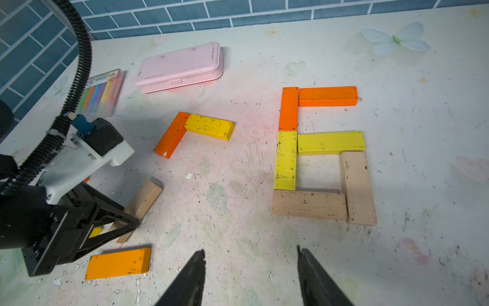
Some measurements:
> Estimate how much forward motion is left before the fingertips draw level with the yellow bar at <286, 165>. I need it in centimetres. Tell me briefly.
Around 15.6 cm to go.
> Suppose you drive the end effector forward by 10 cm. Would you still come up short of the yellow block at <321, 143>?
yes
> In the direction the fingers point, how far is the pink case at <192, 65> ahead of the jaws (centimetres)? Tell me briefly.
Estimated 35.0 cm.
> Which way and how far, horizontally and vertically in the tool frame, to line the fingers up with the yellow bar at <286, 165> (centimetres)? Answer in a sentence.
Move the gripper 5.5 cm to the right and 3.1 cm down.
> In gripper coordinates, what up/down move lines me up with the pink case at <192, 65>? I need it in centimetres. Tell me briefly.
You'd move 9.0 cm up.
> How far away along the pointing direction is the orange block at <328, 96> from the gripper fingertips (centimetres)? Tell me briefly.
23.8 cm.
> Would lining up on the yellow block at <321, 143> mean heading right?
yes
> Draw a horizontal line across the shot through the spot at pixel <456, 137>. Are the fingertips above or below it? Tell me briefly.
In the shot, the fingertips are below the spot at pixel <456, 137>.
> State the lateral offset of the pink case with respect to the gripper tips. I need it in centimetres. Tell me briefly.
Roughly 12.0 cm to the left for the pink case.
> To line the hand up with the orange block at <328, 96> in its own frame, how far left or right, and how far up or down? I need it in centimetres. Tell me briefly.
It's 13.4 cm to the right and 4.7 cm up.
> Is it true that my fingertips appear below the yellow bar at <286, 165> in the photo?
Yes.
